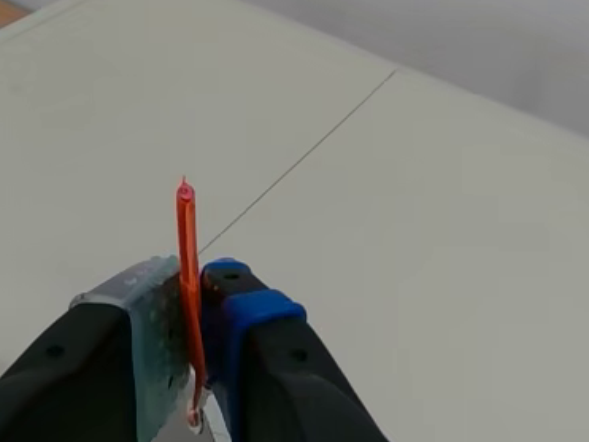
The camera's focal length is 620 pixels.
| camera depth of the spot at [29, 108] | 417 mm |
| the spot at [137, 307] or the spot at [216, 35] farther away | the spot at [216, 35] |
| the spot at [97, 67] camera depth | 455 mm |
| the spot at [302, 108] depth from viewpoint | 434 mm |
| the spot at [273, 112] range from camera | 431 mm |
